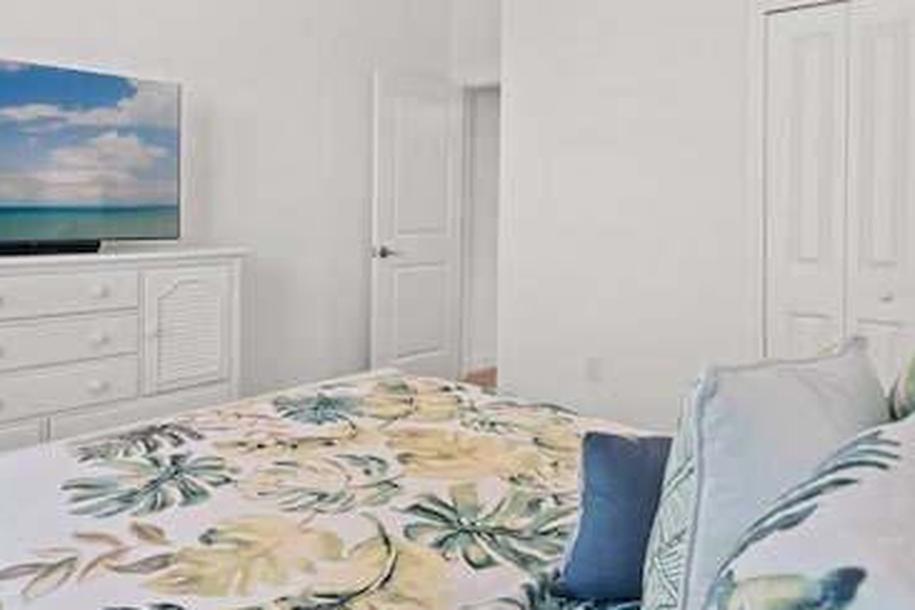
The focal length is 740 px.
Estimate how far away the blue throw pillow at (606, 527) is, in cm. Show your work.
Endpoints: (628, 434), (595, 603)
Real size: about 25.0 cm
Apparent size = sqrt((628 - 595)^2 + (603 - 434)^2) = 172 px
Distance from the camera = focal length * real size / apparent size = 740 * 25.0 / 172 = 107.6 cm
